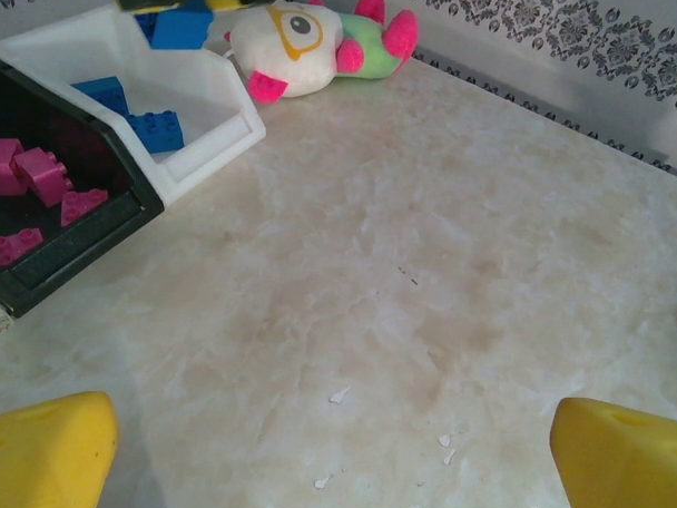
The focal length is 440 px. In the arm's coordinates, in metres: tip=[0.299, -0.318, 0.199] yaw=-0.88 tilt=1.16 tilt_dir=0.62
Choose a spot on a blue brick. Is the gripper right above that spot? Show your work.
Blue brick: pixel (179, 27)
Spot straight below the gripper: below the image
Gap right in the image ≈ -0.101 m
Gap up in the image ≈ 0.286 m
Image right, in the arm's axes = (cos(yaw), sin(yaw)) = (cos(-0.88), sin(-0.88)) = (0.637, -0.771)
Image up, in the arm's axes = (-sin(yaw), cos(yaw)) = (0.771, 0.637)
Move = gap right · image right + gap up · image up = -0.101 · (0.637, -0.771) + 0.286 · (0.771, 0.637) = (0.156, 0.260) m
New position = tip + move = (0.299, -0.318) + (0.156, 0.260) = (0.455, -0.058) m
Length of the move = √(0.156² + 0.260²) = 0.303 m
Lined up (within 0.02 m)? 0.303 ≥ 0.02, so no
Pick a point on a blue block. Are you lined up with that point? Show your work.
Blue block: pixel (157, 132)
Spot straight below the gripper: below the image
Gap right in the image ≈ -0.133 m
Gap up in the image ≈ 0.297 m
Image right, in the arm's axes = (cos(yaw), sin(yaw)) = (cos(-0.88), sin(-0.88)) = (0.637, -0.771)
Image up, in the arm's axes = (-sin(yaw), cos(yaw)) = (0.771, 0.637)
Move = gap right · image right + gap up · image up = -0.133 · (0.637, -0.771) + 0.297 · (0.771, 0.637) = (0.144, 0.292) m
New position = tip + move = (0.299, -0.318) + (0.144, 0.292) = (0.443, -0.026) m
Length of the move = √(0.144² + 0.292²) = 0.326 m
Lined up (within 0.02 m)? 0.326 ≥ 0.02, so no
